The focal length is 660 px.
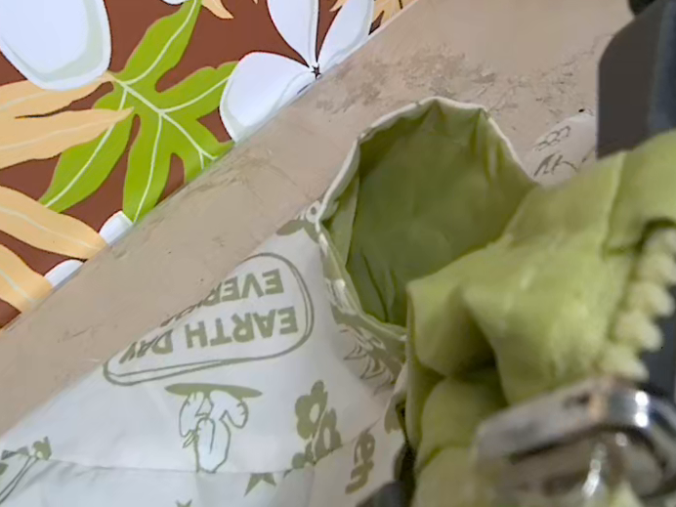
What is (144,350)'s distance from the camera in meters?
0.26

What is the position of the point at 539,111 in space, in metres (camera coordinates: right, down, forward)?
(0.140, -0.092, 0.430)

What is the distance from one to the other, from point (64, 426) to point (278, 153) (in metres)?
0.29

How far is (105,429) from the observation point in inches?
9.74

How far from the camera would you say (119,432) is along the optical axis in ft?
0.81

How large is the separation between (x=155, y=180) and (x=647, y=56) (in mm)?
496

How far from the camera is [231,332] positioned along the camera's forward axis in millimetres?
250

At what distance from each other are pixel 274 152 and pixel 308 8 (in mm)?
183

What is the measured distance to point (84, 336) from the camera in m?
0.41

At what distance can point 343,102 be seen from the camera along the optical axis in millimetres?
541

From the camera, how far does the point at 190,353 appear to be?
251 mm

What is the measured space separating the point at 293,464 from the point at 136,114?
1.196 ft

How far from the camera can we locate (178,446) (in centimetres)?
24.2

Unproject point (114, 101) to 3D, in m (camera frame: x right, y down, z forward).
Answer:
(-0.165, -0.110, 0.508)
